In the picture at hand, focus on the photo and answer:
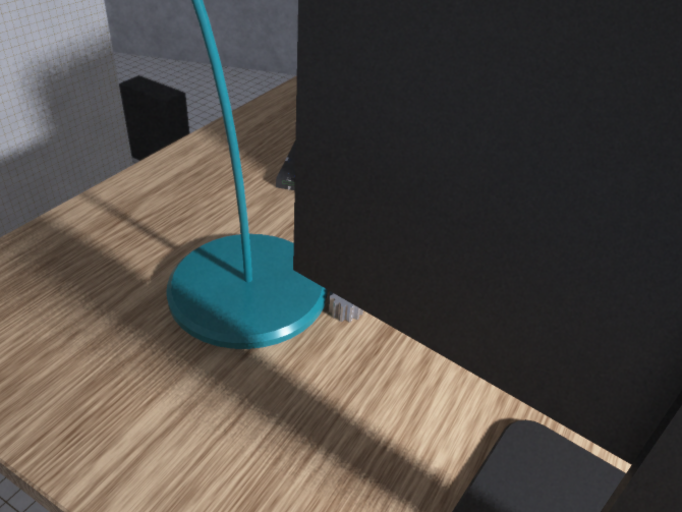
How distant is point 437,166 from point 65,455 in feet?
1.184

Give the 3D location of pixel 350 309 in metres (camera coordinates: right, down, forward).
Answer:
(0.009, 0.052, 0.585)

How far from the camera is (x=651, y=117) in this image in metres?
0.251

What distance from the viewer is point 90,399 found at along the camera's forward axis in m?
0.510

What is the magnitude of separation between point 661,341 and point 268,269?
400 millimetres

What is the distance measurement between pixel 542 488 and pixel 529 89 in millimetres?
322

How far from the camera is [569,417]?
0.364 metres

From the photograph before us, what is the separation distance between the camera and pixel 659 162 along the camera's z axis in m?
0.258

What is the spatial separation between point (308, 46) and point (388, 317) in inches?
7.43

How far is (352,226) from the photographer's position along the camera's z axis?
0.399 metres

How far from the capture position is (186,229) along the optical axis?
0.691 metres

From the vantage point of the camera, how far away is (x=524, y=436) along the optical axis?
0.496 m

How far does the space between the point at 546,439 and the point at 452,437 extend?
0.076m

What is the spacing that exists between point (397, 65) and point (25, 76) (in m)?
1.199

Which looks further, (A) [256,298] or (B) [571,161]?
(A) [256,298]

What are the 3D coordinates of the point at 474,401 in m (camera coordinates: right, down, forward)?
(0.118, 0.129, 0.532)

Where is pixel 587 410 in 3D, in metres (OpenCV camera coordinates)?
(0.145, 0.091, 0.353)

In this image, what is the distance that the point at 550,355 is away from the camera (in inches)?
13.77

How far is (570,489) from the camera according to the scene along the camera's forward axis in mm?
462
